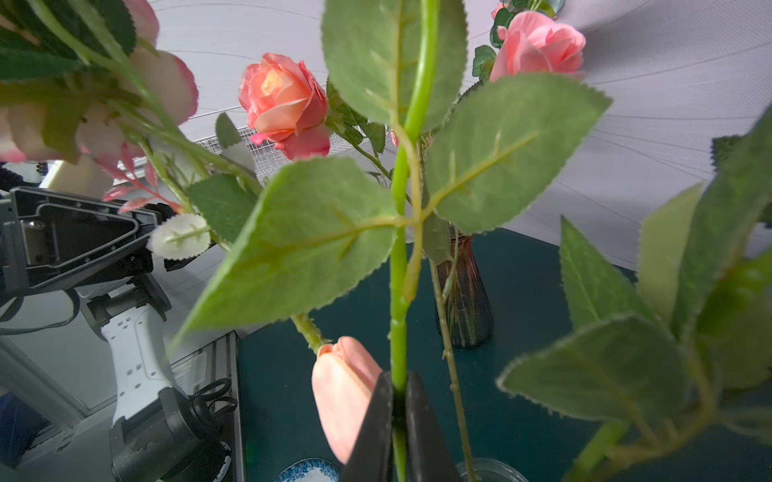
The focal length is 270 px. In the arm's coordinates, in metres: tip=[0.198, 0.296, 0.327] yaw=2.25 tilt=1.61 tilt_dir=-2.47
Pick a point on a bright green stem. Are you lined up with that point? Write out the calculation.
Bright green stem: at (399, 272)
Spot straight below the gripper: (393, 390)
Offset right in the image: about 0.011 m
Offset up in the image: about 0.005 m
Image right, in the arm's axes = (cos(yaw), sin(yaw)) = (cos(2.25), sin(2.25)) = (-0.628, 0.778)
Image up, in the arm's axes = (-sin(yaw), cos(yaw)) = (-0.778, -0.628)
Move = offset right * image right + offset up * image up = 0.011 * (-0.628, 0.778) + 0.005 * (-0.778, -0.628) = (-0.011, 0.005) m
Goal = tip + move = (0.198, 0.296) + (-0.011, 0.005) = (0.187, 0.301) m
Distance to move = sqrt((-0.011)^2 + 0.005^2) = 0.012 m
Lined up (within 0.02 m)? 0.012 < 0.02, so yes
